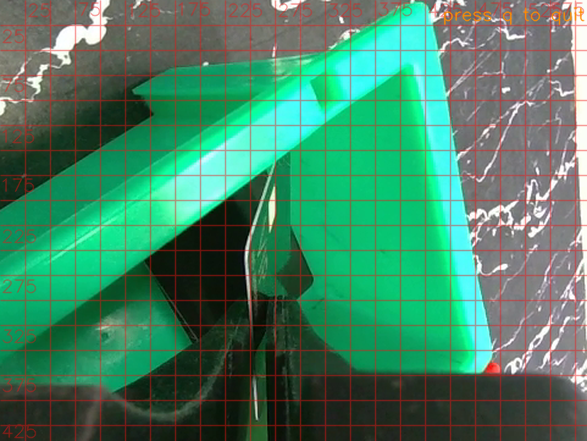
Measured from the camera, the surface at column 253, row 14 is 16.9 cm away.
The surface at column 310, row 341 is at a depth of 10.3 cm.
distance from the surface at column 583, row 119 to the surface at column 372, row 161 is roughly 31.0 cm
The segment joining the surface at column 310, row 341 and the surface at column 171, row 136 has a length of 6.2 cm.
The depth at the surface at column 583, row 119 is 36.7 cm.
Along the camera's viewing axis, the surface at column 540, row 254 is 36.2 cm out.
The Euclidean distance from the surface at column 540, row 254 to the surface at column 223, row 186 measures 34.5 cm.
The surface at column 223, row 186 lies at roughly 8.1 cm from the camera.
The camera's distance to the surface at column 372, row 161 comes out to 13.6 cm.
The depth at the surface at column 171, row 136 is 12.2 cm.
